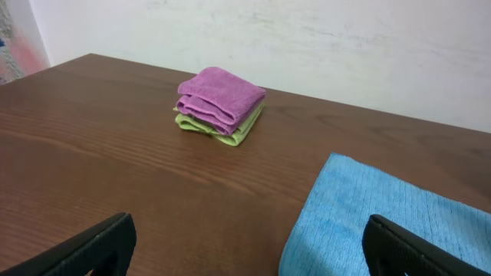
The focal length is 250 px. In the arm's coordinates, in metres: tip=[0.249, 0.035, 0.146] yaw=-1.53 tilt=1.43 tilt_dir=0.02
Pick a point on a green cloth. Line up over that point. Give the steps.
Green cloth: at (189, 123)
Where the gripper would land: below the image
Offset right in the image ≈ -0.078 m
Offset up in the image ≈ 0.296 m
Image right, in the arm's axes = (cos(yaw), sin(yaw)) = (cos(-1.53), sin(-1.53)) = (0.041, -0.999)
Image up, in the arm's axes = (-sin(yaw), cos(yaw)) = (0.999, 0.041)
Move = offset right · image right + offset up · image up = -0.078 · (0.041, -0.999) + 0.296 · (0.999, 0.041) = (0.293, 0.090) m
Goal = tip + move = (0.249, 0.035) + (0.293, 0.090) = (0.542, 0.125) m
Distance to move = √(0.293² + 0.090²) = 0.307 m
Lined up to begin with (within 0.02 m)? 0.307 ≥ 0.02, so no
